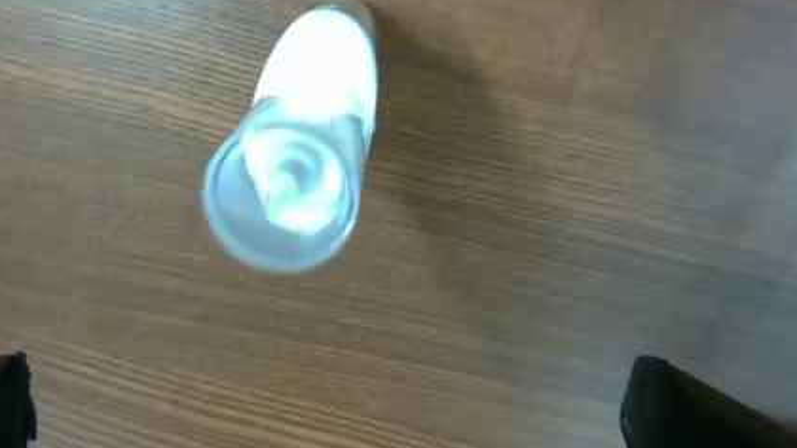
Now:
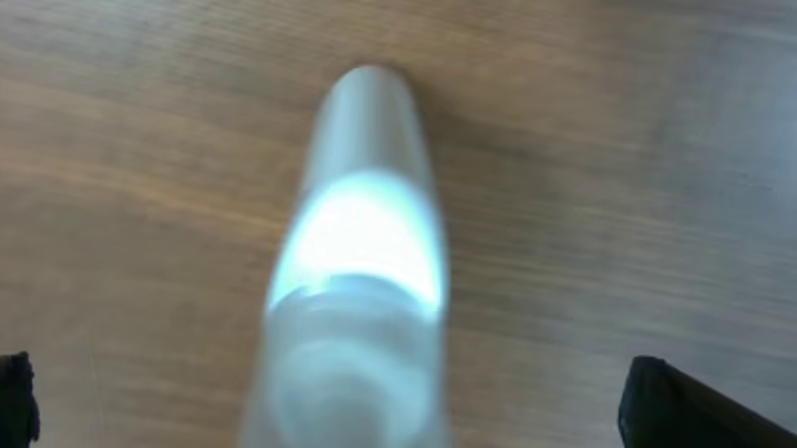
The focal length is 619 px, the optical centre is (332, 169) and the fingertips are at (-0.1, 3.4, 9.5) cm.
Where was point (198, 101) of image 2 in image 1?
[210, 29]
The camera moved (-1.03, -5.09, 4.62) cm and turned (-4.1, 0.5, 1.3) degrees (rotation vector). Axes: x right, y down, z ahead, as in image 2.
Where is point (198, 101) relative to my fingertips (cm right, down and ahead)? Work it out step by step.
Match in image 1: (210, 29)
Lens distortion: small
Corrected for the turn = (210, 29) rotated by (4.1, -0.5, -1.3) degrees = (198, -16)
Shift in y = -16 - 101 = -117 px
Pixels from centre = -16 - 169 = -185 px
Depth = (focal length * move down - pixels from centre * move ahead) / shift = (619 * (-5.09) - (-185) * 4.62) / (-117) = (-3150.71 - (-854.7)) / (-117) = -2296.01 / (-117) = 19.6 cm
Right of the camera = (x - centre x) * depth / focal length = (198 - 332) * 19.6 / 619 = -4.2 cm
Down from the camera = (y - centre y) * depth / focal length = (101 - 169) * 19.6 / 619 = -2.2 cm
From the fingertips = (right, down, depth) - fingertips = (-4.2, -2.2, 19.6) - (-0.1, 3.4, 9.5) = (-4.1, -5.6, 10.1) cm
Between the fingers? no
